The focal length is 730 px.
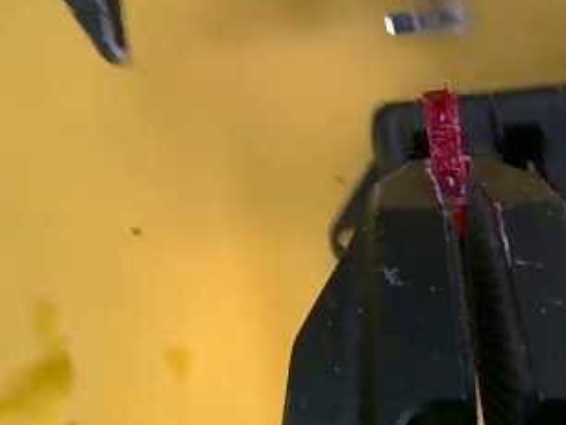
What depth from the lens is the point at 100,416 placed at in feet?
0.50

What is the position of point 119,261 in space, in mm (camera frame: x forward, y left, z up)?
(157, 32, -9)

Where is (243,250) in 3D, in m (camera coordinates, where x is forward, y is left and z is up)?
(0.153, 0.007, -0.007)

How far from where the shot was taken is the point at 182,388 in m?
0.15

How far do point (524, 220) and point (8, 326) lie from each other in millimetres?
117

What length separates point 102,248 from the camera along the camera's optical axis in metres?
0.16

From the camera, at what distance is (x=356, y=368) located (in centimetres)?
6.5

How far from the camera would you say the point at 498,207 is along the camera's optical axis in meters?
0.07

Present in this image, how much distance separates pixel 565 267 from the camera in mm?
67

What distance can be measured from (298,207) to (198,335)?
31 millimetres

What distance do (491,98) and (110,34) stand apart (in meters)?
0.07

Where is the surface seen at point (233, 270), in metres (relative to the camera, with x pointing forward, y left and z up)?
(0.153, 0.009, -0.011)

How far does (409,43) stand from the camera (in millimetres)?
158

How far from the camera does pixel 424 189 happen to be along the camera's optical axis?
3.23 inches

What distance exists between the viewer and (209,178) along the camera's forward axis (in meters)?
0.16

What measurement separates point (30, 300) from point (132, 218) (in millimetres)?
25

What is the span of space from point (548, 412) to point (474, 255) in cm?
2.0
